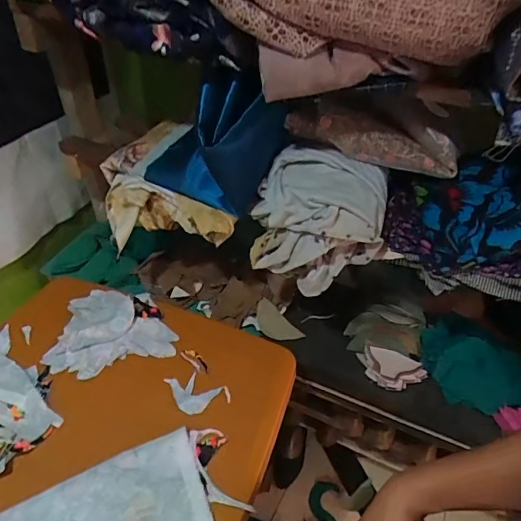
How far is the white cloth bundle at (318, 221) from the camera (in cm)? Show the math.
Endpoints: (313, 148), (313, 297)
Physical size: about 22.1 cm
Size in the image = 297 - 148 = 149 px
Focal length: about 440 px
Distance = focal length * physical size / size in the image = 440 * 22.1 / 149 = 65.3 cm
